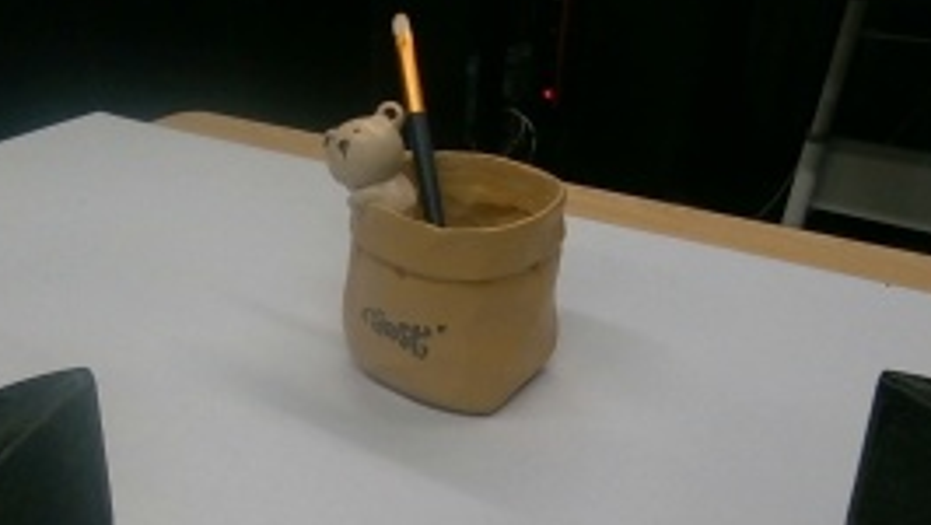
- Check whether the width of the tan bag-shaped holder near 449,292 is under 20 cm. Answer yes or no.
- Yes.
